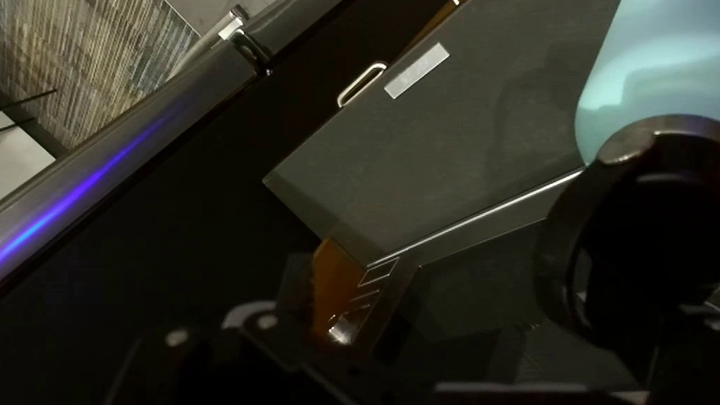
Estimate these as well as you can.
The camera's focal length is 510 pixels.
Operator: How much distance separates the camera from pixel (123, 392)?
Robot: It's about 9.1 cm away.
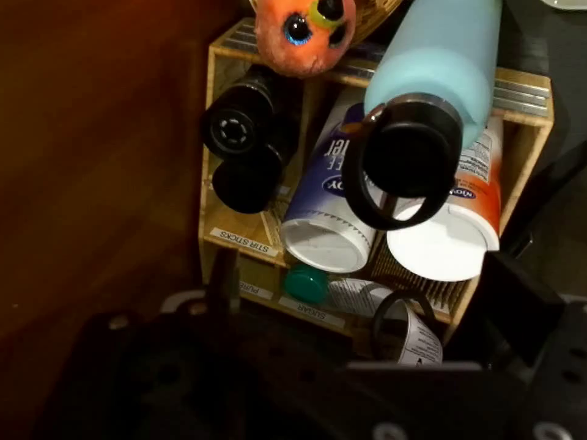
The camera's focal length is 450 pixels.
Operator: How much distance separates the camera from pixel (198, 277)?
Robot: It's about 58.8 cm away.
